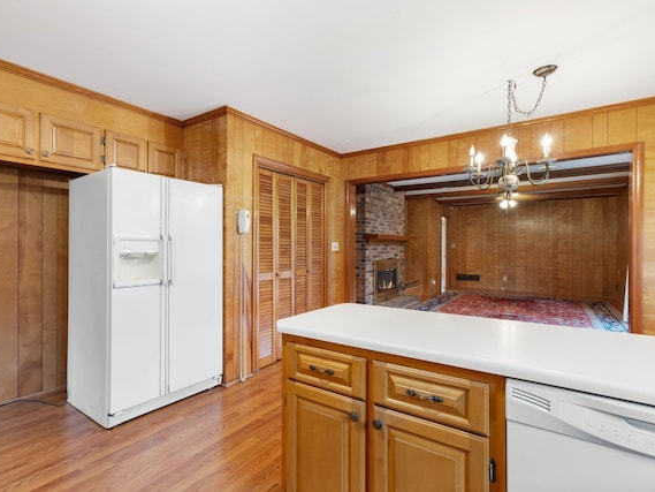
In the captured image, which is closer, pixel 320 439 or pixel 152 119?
pixel 320 439

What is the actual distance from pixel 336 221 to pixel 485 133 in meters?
1.95

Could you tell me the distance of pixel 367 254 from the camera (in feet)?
17.9

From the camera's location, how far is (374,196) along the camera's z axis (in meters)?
5.74

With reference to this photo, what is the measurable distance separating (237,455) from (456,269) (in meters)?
8.47

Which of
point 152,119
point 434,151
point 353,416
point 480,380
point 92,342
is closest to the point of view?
point 480,380

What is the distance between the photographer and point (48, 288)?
8.86 ft

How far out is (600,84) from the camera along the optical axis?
8.65 feet

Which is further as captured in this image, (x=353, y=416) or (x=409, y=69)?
(x=409, y=69)

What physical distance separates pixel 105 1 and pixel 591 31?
8.65 ft

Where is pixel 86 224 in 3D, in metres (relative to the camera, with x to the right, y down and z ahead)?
(-1.76, -0.16, 2.41)

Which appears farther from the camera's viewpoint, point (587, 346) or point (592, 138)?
point (592, 138)

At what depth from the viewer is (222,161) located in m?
2.98

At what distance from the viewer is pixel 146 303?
243 cm

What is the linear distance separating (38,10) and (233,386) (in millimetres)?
2864

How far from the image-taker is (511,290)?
8.73 meters

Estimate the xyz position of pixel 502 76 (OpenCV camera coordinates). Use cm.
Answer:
(125, -121, 249)

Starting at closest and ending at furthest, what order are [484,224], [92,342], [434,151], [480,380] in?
1. [480,380]
2. [92,342]
3. [434,151]
4. [484,224]

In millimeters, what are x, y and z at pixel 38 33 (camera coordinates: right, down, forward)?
(-1681, -1230, 1911)

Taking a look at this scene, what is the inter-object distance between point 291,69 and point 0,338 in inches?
115

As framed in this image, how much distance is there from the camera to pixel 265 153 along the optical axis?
3372 mm

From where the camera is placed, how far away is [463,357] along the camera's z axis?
3.74 ft

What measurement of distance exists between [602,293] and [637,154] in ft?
20.3
